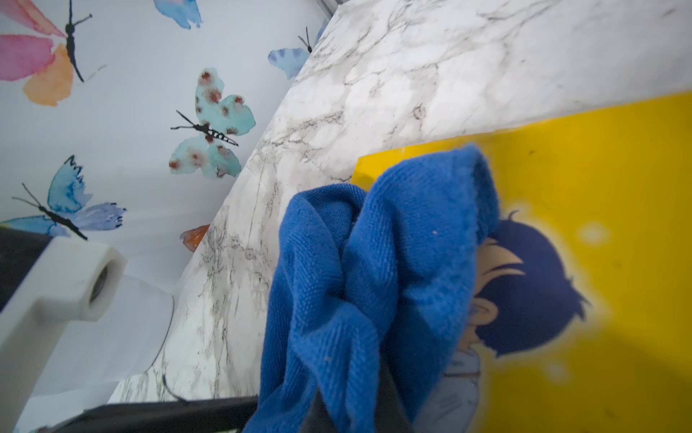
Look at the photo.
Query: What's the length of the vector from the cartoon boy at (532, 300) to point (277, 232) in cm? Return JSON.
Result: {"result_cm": 19.1}
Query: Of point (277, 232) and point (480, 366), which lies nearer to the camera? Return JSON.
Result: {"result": "point (480, 366)"}
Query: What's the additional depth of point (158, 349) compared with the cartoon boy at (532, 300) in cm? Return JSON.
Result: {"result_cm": 21.0}
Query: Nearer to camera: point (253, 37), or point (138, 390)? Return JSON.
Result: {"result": "point (138, 390)"}
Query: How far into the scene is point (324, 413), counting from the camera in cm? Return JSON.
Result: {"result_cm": 6.2}
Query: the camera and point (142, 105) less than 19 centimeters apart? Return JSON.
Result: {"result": false}
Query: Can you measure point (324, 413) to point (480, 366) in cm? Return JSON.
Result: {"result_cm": 5.4}
